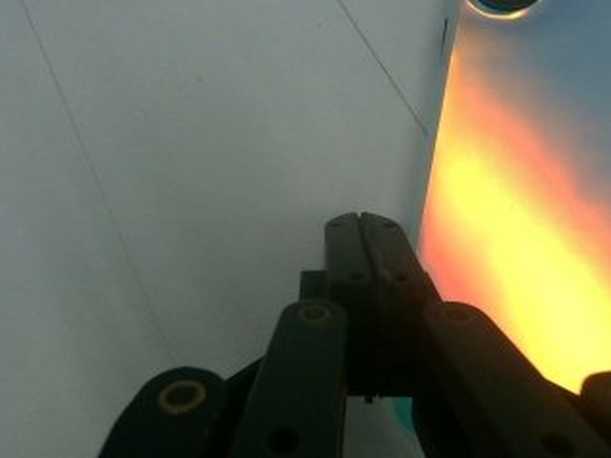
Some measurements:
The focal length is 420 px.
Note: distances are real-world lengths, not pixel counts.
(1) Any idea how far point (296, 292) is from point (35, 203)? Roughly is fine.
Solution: Around 9 cm
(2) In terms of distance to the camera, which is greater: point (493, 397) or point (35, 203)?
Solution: Point (35, 203)
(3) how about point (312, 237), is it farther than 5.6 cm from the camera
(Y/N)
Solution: Y
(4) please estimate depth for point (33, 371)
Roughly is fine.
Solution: Around 12 cm
